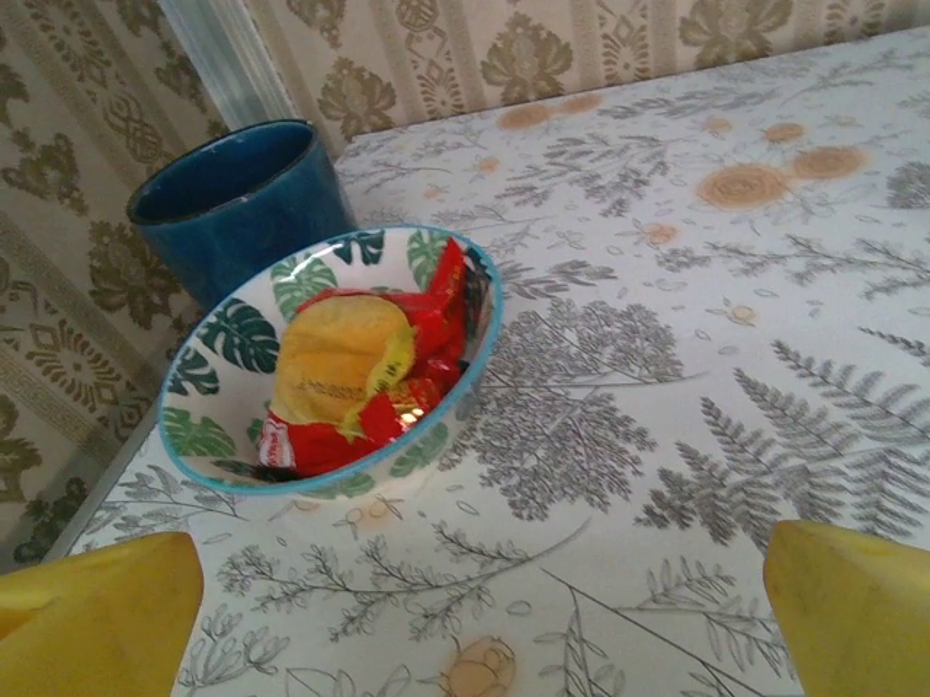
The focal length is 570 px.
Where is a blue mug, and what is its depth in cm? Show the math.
Location: (253, 196)
Opposite edges: (158, 253), (327, 159)
Size in pixels = √((327 - 158)² + (253 - 159)²) = 193 px
Actual size ≈ 8.0 cm
Depth = focal length × actual size / size in pixels = 570 × 8.0 / 193 = 23.6 cm
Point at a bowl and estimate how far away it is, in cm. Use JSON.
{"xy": [218, 388], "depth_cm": 21.0}
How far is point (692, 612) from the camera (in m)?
0.152
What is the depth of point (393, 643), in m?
0.168
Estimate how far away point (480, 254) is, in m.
0.199
